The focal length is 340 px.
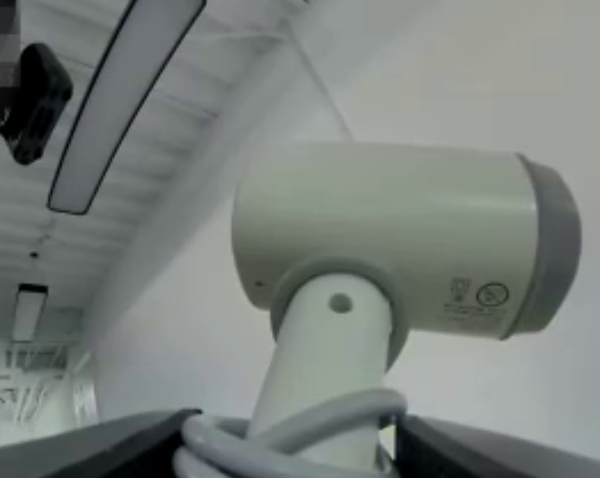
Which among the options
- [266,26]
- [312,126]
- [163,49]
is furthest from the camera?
[266,26]

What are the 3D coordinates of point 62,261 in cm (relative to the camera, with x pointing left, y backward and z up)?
(195.1, -253.8, -17.7)

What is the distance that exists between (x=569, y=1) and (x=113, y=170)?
2.169 m

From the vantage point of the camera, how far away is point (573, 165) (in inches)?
24.09

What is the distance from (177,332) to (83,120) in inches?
45.02

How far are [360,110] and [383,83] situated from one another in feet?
0.365

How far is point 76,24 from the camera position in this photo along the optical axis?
1.134 m

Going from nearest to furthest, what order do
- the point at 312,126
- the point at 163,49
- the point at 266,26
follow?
the point at 163,49 → the point at 312,126 → the point at 266,26

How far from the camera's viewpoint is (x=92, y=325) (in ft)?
10.546

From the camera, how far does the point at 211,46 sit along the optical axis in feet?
4.656

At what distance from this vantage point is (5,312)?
294.5cm

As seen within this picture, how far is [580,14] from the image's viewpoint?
0.602 metres

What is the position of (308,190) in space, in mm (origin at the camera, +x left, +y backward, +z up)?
(-3, -121, 17)

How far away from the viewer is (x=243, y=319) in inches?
53.11

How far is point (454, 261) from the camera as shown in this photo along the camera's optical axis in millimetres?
112

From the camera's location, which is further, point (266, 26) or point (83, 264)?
point (83, 264)

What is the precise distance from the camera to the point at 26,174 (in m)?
1.688

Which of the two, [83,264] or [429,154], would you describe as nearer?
[429,154]

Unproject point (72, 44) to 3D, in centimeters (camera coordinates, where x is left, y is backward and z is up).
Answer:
(95.0, -119.7, 81.6)

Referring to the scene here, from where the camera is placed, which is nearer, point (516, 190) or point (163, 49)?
point (516, 190)

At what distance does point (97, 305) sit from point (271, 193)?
12.081 feet

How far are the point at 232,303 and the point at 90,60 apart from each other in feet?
4.024

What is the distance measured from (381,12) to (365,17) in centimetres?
6.9
